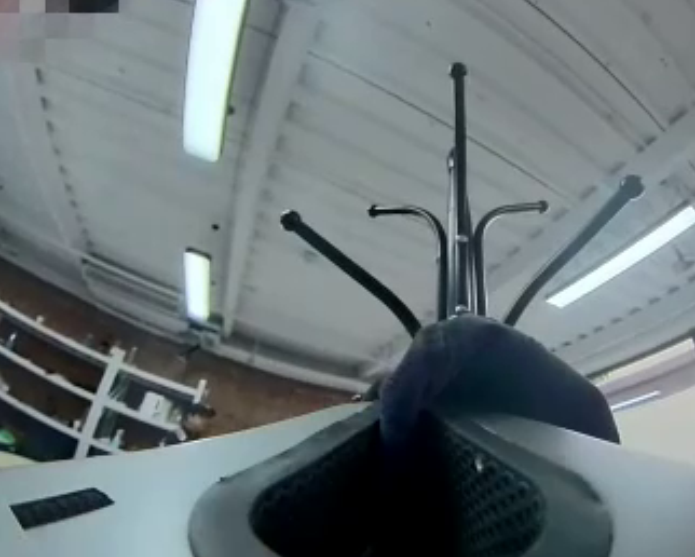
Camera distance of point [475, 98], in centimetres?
140.2 centimetres.
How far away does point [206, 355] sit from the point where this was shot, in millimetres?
The camera is 4101 millimetres from point [206, 355].
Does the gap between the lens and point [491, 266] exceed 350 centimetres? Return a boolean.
False
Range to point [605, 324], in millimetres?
It's roughly 2944 millimetres from the lens.
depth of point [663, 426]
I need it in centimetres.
The camera is 217.6 centimetres from point [663, 426].
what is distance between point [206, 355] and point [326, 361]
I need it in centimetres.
Looks like 160.1 centimetres.
